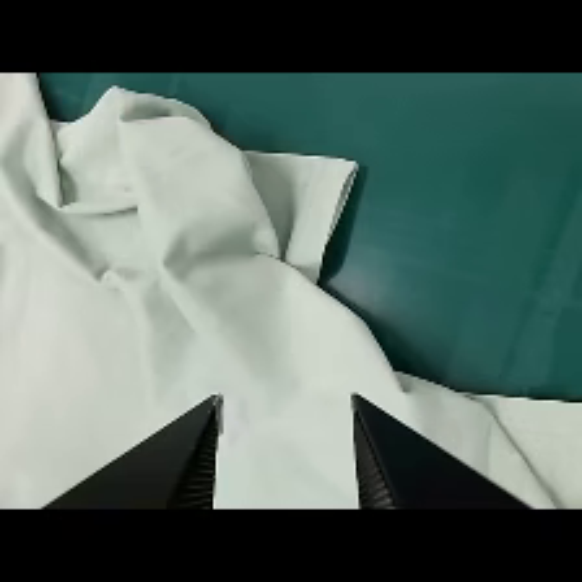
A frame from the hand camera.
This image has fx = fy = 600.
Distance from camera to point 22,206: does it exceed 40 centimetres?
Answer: yes
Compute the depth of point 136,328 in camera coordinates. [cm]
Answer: Around 52.1 centimetres.
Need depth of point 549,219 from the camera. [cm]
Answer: 39.7 centimetres from the camera.
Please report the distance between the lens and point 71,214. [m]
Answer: Around 0.574 metres.
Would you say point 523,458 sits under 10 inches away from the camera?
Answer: no
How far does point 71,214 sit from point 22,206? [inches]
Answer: Just about 2.5 inches.
